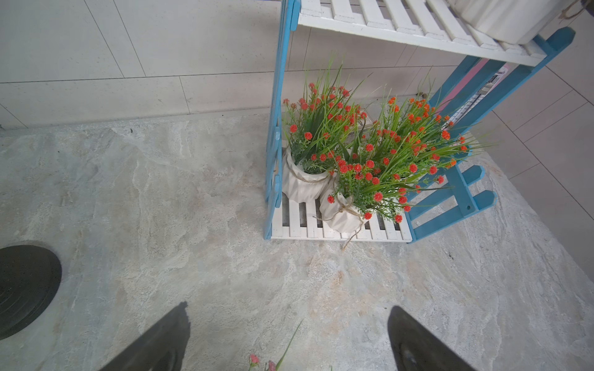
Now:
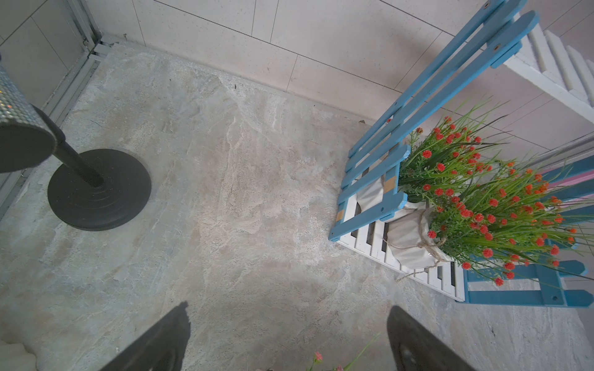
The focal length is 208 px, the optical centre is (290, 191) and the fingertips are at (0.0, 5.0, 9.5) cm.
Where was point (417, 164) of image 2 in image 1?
[294, 139]
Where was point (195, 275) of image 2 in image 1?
[129, 335]
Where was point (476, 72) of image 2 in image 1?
[286, 39]
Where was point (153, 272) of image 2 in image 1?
[82, 351]
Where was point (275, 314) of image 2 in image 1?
[224, 335]
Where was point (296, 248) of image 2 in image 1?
[232, 262]
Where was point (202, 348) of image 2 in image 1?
out of view
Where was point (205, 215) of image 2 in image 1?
[127, 269]
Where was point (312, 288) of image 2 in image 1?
[258, 293]
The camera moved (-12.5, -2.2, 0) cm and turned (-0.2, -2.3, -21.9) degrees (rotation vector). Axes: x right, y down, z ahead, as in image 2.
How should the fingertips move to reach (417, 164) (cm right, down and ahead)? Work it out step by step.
Same point in image 1: (294, 139)
Lens distortion: small
With the camera's turn undone = (294, 139) rotated by (0.2, 2.3, 21.9) degrees = (322, 145)
Parallax in x = 322 - 417 = -95 px
Pixels from centre = 322 - 290 = 32 px
Depth = (focal length * move right - pixels from centre * move ahead) / parallax = (208 * (-12.5) - 32 * 0) / (-95) = (-2600 - 0) / (-95) = -2600 / (-95) = 27.4 cm
Right of the camera ≈ 16.8 cm
Down from the camera ≈ -3.4 cm
Offset = (right, down, depth) - fingertips = (16.8, -3.4, 27.4) - (0.0, 5.0, 9.5) = (16.8, -8.4, 17.9) cm
Would closing now pinch that exact spot? no
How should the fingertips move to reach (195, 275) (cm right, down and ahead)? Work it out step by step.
Same point in image 1: (129, 335)
Lens distortion: small
With the camera's turn undone = (129, 335) rotated by (0.2, 2.3, 21.9) degrees = (102, 263)
Parallax in x = 102 - 195 = -93 px
Pixels from centre = 102 - 290 = -188 px
Depth = (focal length * move right - pixels from centre * move ahead) / parallax = (208 * (-12.5) - (-188) * 0) / (-93) = (-2600 - 0) / (-93) = -2600 / (-93) = 28.0 cm
Right of the camera ≈ -12.8 cm
Down from the camera ≈ 10.6 cm
Offset = (right, down, depth) - fingertips = (-12.8, 10.6, 28.0) - (0.0, 5.0, 9.5) = (-12.8, 5.6, 18.5) cm
Would closing now pinch that exact spot? no
